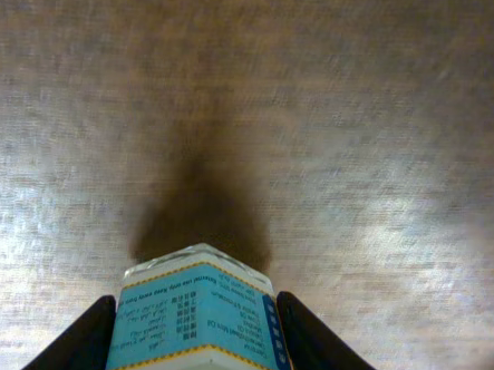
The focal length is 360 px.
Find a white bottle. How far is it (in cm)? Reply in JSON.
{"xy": [196, 336], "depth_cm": 6.8}
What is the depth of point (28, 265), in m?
0.10
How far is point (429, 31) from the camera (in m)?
0.07
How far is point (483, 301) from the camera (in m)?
0.11
